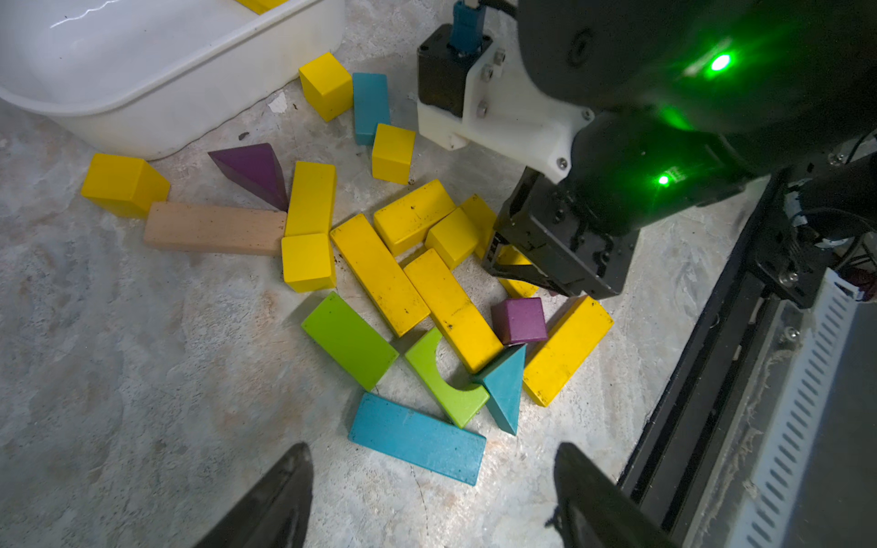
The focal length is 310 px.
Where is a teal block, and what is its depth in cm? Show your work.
Location: (391, 429)
Edge pixels: (355, 415), (481, 461)
Size in pixels = √((481 − 355)² + (461 − 415)²) = 134 px
Physical size ≈ 8.9 cm
Depth = focal length × physical size / size in pixels = 310 × 8.9 / 134 = 20.6 cm
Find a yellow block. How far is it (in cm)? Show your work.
Location: (458, 318)
Edge pixels: (435, 323), (469, 299)
Size in pixels = √((469 − 435)² + (323 − 299)²) = 42 px
Physical size ≈ 3.1 cm
Depth = focal length × physical size / size in pixels = 310 × 3.1 / 42 = 22.9 cm
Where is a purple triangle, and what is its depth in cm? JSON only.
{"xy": [248, 164], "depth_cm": 21.7}
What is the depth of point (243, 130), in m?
0.252
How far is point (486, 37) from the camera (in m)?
0.158
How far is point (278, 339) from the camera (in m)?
0.218
